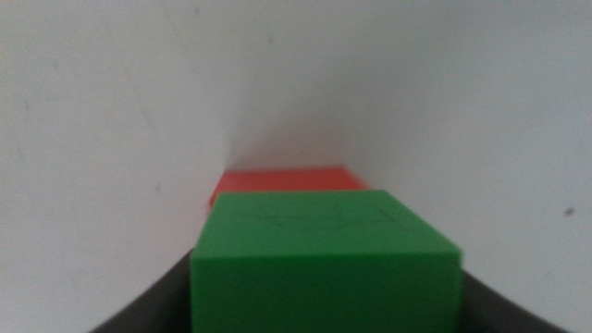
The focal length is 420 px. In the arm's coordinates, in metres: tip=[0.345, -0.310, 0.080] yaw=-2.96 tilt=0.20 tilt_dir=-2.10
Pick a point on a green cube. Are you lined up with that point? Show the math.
Green cube: at (323, 254)
Where the gripper would land: (287, 213)
Error right in the image ≈ -0.001 m
Error up in the image ≈ 0.021 m, after correcting for the viewing angle (in raw pixels, the point is below the landing spot)
Image right, in the arm's axes = (cos(yaw), sin(yaw)) = (cos(-2.96), sin(-2.96)) = (-0.984, -0.181)
Image up, in the arm's axes = (-sin(yaw), cos(yaw)) = (0.181, -0.984)
Move = error right × image right + error up × image up = -0.001 × (-0.984, -0.181) + 0.021 × (0.181, -0.984) = (0.005, -0.020) m
Target = tip + move = (0.345, -0.310) + (0.005, -0.020) = (0.350, -0.330) m
Distance to move = √(0.005² + (-0.020)²) = 0.021 m
Lined up (within 0.02 m)? 0.021 ≥ 0.02, so no
